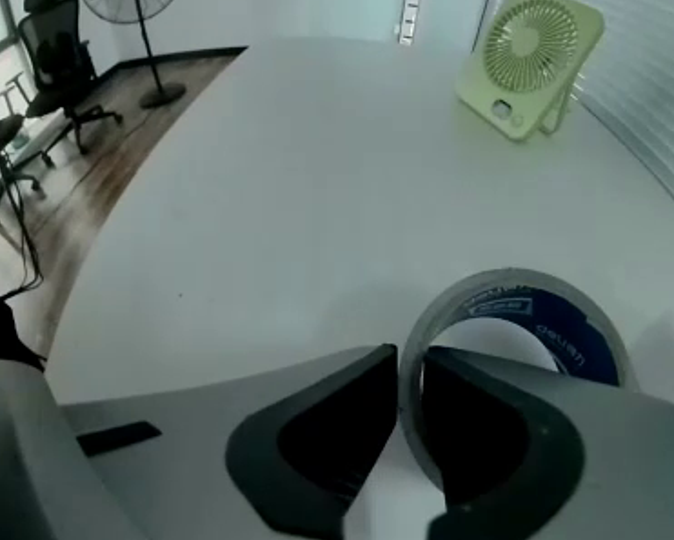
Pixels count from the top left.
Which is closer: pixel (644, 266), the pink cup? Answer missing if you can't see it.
missing

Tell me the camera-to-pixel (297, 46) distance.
~37.6 centimeters.

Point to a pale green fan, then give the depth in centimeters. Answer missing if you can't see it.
(529, 60), 17.8 centimeters

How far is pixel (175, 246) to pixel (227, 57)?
~311.0 centimeters.

